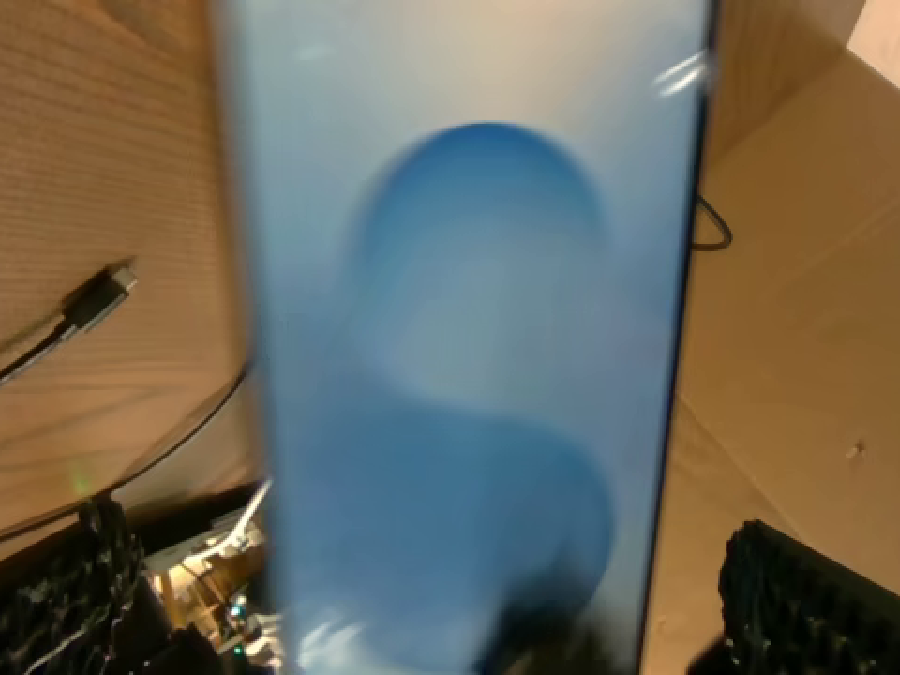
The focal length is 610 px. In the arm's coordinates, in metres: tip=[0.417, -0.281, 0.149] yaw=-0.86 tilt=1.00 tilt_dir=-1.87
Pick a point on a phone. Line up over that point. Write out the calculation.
Phone: pixel (465, 134)
Going straight down, the gripper lands at: (392, 512)
Error right in the image ≈ 0.041 m
Error up in the image ≈ 0.027 m
Image right, in the arm's axes = (cos(yaw), sin(yaw)) = (cos(-0.86), sin(-0.86)) = (0.652, -0.758)
Image up, in the arm's axes = (-sin(yaw), cos(yaw)) = (0.758, 0.652)
Move = error right × image right + error up × image up = 0.041 × (0.652, -0.758) + 0.027 × (0.758, 0.652) = (0.047, -0.013) m
Goal = tip + move = (0.417, -0.281) + (0.047, -0.013) = (0.464, -0.294) m
Length of the move = √(0.047² + (-0.013)²) = 0.049 m
Lined up before moving (within 0.02 m)? 0.049 ≥ 0.02, so no
